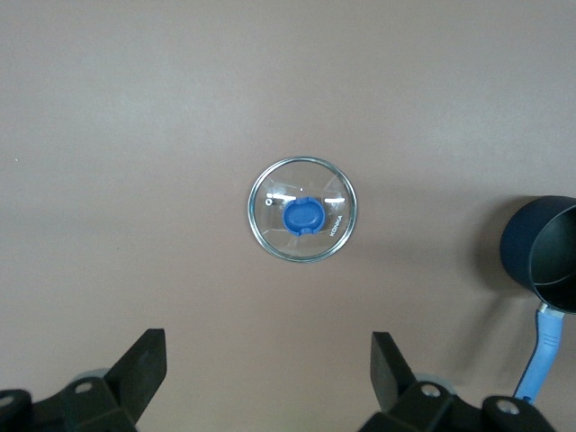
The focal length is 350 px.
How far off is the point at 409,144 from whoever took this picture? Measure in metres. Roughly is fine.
Roughly 0.54 metres from the viewpoint.
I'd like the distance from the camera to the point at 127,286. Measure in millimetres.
Estimated at 596 millimetres.
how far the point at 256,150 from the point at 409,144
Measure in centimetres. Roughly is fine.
Approximately 24 centimetres.
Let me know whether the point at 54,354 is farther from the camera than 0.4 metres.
yes
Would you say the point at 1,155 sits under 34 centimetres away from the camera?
no
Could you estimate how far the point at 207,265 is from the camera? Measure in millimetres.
Maybe 587 millimetres.
